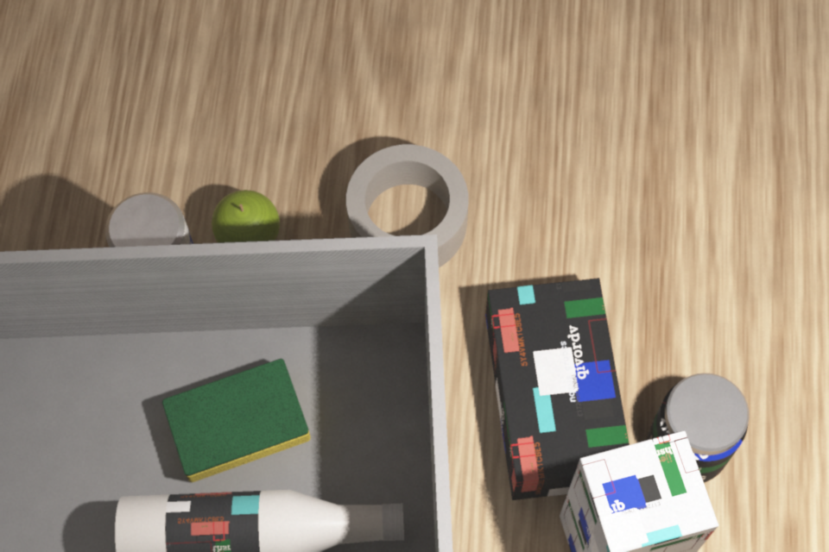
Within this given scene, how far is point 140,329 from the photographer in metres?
1.282

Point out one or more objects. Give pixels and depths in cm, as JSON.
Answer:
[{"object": "box", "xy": [553, 382], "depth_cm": 120.9}, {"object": "jar", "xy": [705, 419], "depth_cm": 115.6}]

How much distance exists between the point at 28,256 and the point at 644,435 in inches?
21.17

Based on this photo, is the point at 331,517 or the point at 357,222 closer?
the point at 331,517

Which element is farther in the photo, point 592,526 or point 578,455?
point 578,455

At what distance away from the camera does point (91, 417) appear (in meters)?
1.263

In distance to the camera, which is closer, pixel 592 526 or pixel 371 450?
pixel 592 526

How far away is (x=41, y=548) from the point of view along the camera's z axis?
121.9cm

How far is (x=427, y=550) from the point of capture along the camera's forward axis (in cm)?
121.6

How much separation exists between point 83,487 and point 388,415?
0.877 feet

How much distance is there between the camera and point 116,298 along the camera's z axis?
1215 millimetres

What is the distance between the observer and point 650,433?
1.228 m

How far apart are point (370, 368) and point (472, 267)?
0.134 meters

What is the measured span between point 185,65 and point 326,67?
137mm

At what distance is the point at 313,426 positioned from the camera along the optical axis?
125.8 cm

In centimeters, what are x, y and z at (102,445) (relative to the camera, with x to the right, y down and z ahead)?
(-26.9, 14.6, 125.3)

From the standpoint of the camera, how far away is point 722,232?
52.34 inches

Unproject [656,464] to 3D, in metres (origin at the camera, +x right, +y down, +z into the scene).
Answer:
(0.177, 0.138, 1.059)
